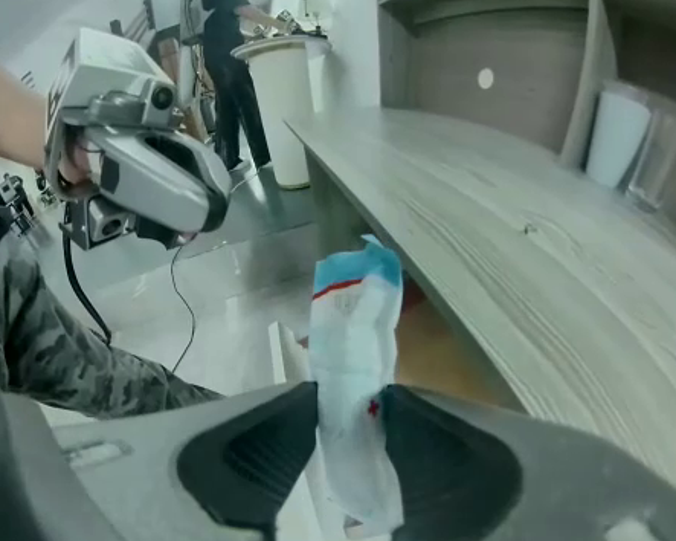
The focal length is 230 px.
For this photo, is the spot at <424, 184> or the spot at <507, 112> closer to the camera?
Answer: The spot at <424, 184>
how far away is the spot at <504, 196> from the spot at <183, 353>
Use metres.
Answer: 1.141 metres
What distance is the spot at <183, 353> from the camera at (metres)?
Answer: 0.858 metres
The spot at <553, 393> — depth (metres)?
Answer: 0.064 metres
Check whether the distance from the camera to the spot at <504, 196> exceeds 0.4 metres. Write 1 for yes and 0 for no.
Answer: 0
